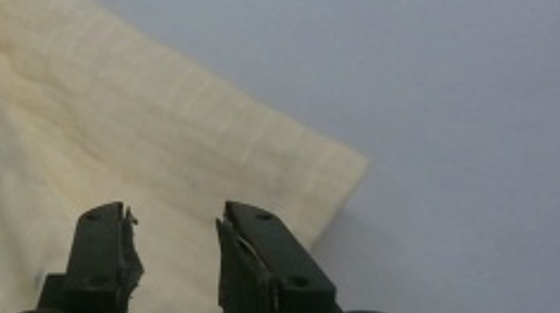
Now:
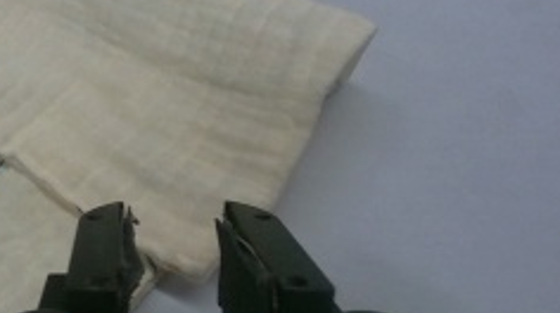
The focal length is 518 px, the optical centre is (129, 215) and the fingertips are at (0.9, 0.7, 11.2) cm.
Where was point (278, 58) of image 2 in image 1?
[263, 198]
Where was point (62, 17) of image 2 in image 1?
[41, 118]
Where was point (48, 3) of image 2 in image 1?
[26, 100]
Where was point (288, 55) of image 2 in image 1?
[273, 198]
